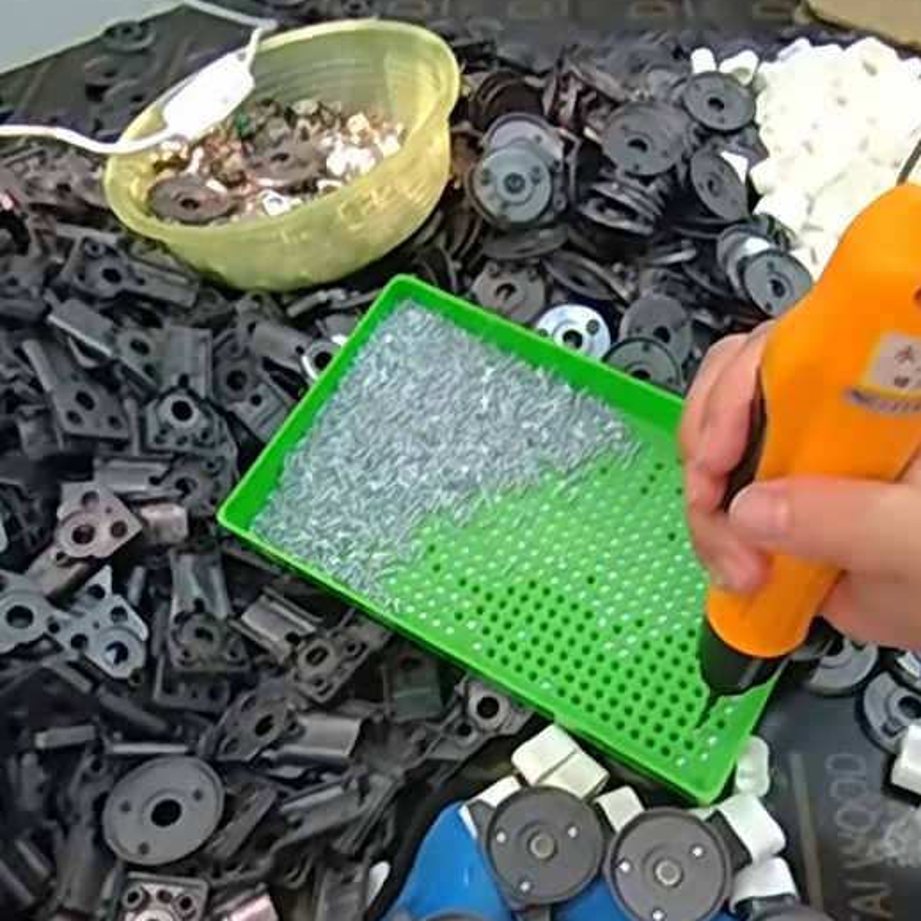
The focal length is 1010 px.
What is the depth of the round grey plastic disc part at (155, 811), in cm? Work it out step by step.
Opposite edges: (102, 810), (223, 809)
Physical size: about 4.7 cm
Size in pixels = sqrt((223 - 102)^2 + (810 - 809)^2) = 121 px
Distance = focal length * physical size / size in pixels = 1010 * 4.7 / 121 = 39.2 cm
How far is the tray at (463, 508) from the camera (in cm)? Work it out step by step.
Opposite edges: (294, 408), (771, 688)
Physical size: about 24.5 cm
Size in pixels = sqrt((771 - 294)^2 + (688 - 408)^2) = 553 px
Distance = focal length * physical size / size in pixels = 1010 * 24.5 / 553 = 44.7 cm
